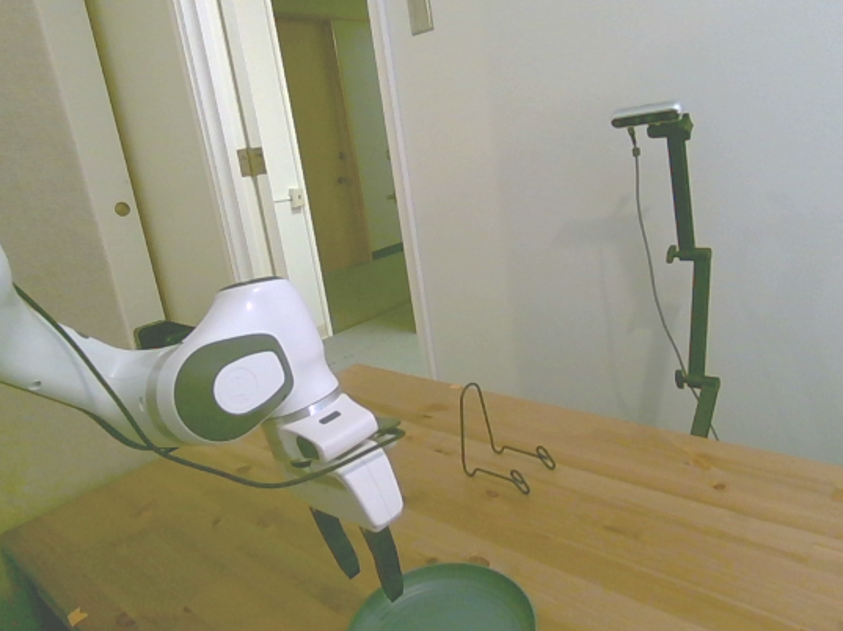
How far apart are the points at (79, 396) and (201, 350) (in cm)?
12.6
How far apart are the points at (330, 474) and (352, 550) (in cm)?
14.6
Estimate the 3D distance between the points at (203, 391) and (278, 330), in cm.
9.8
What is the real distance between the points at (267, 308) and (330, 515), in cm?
26.0
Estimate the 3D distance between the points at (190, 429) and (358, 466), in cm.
15.0
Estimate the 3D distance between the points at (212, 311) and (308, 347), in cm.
9.4
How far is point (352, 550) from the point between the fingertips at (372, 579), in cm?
4.6
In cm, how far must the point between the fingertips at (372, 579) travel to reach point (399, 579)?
5.1
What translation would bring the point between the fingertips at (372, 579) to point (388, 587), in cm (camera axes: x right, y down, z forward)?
2.1, -1.3, -4.5
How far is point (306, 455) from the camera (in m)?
0.585
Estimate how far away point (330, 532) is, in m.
0.688
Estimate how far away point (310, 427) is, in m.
0.587
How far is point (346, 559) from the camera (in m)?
0.697
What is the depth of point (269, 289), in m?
0.588
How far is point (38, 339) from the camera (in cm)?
51.6
